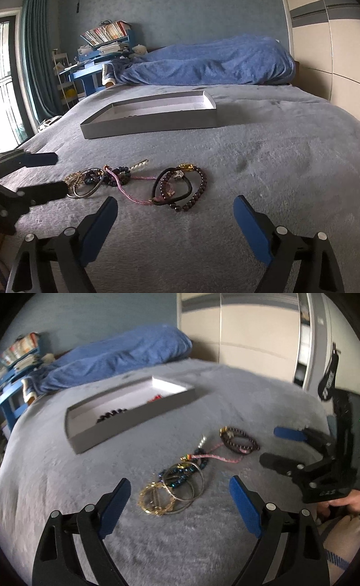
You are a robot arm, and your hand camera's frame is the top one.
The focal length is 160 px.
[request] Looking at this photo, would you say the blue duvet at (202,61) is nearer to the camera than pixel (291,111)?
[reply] No.
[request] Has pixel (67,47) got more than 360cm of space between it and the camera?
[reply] No.
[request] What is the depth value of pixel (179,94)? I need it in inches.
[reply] Approximately 17.9in.
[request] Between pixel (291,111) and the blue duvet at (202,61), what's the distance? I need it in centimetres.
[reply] Roughly 79.7cm in a straight line.
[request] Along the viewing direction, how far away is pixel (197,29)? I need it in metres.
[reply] Close to 1.473m.
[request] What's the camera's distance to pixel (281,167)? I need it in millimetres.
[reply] Pixel (281,167) sits about 175mm away.
